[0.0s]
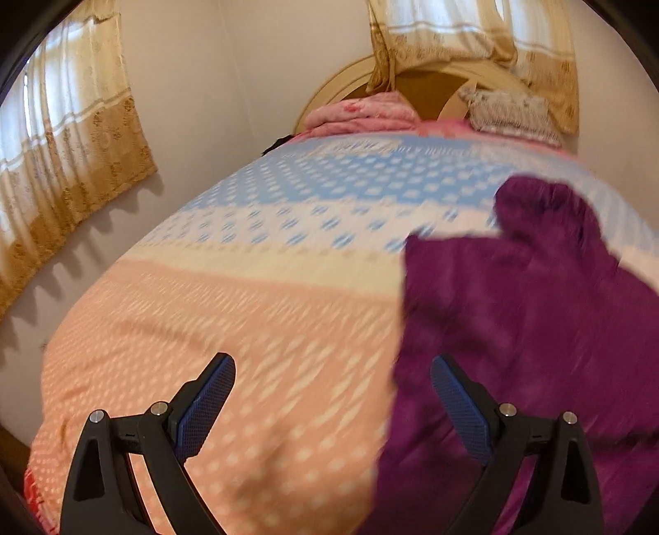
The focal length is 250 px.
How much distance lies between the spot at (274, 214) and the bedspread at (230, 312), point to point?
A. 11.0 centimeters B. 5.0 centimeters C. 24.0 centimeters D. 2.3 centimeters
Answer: C. 24.0 centimeters
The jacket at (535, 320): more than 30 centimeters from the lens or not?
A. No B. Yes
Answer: A. No
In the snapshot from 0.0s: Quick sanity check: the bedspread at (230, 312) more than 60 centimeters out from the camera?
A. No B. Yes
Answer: A. No
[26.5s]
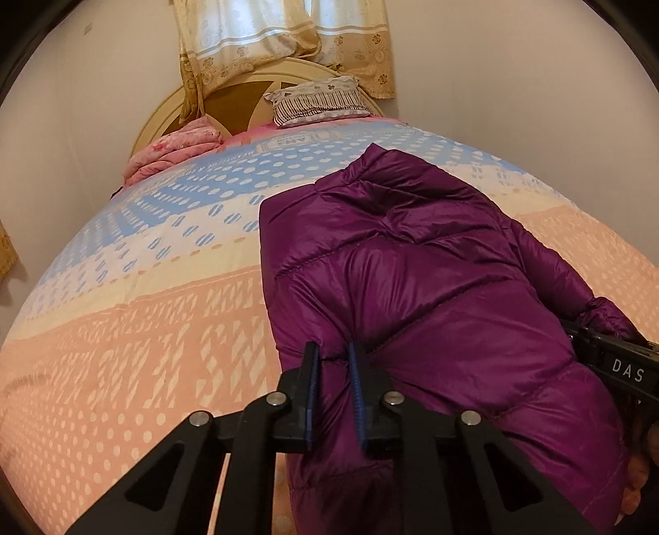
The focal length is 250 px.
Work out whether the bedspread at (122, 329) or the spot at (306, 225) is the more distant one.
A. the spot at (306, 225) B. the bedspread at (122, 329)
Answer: B. the bedspread at (122, 329)
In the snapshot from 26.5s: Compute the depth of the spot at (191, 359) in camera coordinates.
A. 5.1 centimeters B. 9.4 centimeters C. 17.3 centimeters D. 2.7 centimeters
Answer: C. 17.3 centimeters
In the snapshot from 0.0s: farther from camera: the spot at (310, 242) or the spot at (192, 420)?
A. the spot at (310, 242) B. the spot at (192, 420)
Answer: A. the spot at (310, 242)
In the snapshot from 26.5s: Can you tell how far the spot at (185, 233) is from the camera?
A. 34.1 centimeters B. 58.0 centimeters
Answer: A. 34.1 centimeters
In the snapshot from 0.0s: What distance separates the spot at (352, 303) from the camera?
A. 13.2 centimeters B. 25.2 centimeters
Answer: B. 25.2 centimeters
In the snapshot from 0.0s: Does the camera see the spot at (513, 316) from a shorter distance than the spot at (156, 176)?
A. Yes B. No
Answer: A. Yes
